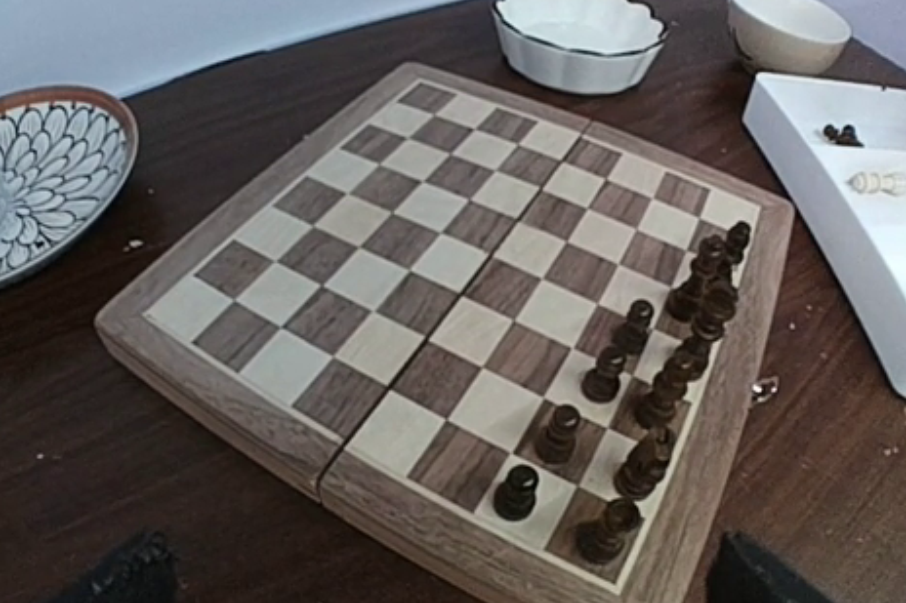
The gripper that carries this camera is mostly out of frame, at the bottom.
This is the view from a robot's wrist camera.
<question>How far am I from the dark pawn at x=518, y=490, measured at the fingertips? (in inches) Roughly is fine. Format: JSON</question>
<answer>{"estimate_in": 5}</answer>
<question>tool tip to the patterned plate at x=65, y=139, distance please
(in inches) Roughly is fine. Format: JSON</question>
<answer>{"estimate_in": 17}</answer>
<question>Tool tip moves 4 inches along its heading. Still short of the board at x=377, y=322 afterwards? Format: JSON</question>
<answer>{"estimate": true}</answer>
